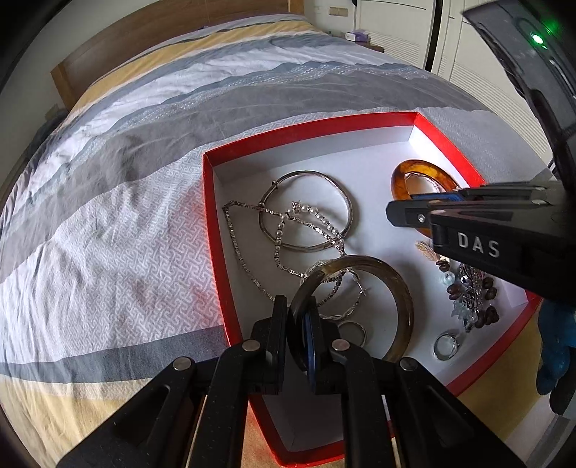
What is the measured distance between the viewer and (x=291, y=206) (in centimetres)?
16.2

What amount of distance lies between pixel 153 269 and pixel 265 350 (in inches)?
4.45

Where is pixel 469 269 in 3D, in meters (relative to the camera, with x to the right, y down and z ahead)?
(0.131, 0.018, 0.126)

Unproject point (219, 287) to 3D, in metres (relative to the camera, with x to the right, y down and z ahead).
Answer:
(-0.035, 0.020, 0.101)

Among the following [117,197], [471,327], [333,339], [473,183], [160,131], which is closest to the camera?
[333,339]

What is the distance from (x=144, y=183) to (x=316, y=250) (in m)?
0.192

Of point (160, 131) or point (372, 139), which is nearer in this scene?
point (372, 139)

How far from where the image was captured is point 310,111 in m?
0.232

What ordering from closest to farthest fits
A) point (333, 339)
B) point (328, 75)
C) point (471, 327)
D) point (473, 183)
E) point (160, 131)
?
1. point (333, 339)
2. point (471, 327)
3. point (473, 183)
4. point (160, 131)
5. point (328, 75)

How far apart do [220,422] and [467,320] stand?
0.519 feet

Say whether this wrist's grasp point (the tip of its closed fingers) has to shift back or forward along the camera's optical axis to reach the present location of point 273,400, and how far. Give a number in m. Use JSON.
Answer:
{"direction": "back", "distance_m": 0.034}

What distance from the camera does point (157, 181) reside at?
0.618ft

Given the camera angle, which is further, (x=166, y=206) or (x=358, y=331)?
(x=166, y=206)

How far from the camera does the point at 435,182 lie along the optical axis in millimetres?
163

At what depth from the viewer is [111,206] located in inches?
6.95

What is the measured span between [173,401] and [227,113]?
30.2 cm

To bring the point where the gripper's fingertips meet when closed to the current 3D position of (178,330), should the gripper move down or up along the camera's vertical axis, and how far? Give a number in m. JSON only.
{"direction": "down", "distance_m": 0.019}

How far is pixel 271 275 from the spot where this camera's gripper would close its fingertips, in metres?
0.022

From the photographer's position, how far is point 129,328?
0.117 metres

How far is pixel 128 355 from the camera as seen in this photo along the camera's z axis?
0.351 feet

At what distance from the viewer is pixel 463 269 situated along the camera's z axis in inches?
5.02

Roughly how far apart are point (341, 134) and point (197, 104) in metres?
0.256

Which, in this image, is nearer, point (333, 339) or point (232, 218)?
point (333, 339)

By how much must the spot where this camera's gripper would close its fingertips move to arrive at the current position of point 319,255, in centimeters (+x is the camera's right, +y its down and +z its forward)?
(1.7, -2.8, 1.3)

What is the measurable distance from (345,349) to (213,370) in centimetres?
5.0

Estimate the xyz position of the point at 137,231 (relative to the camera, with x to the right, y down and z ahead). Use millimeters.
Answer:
(-134, -12, 158)

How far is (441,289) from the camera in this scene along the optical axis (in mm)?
128
